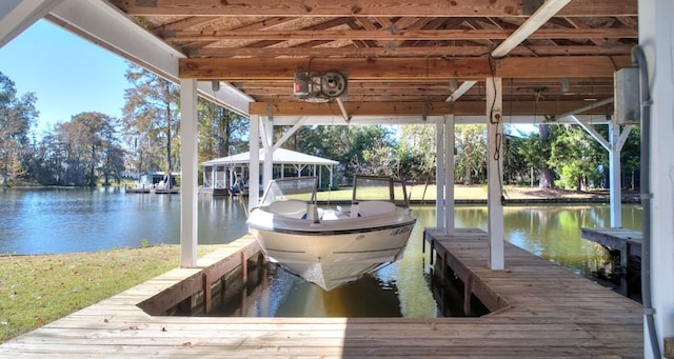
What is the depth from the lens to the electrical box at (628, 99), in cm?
222.7
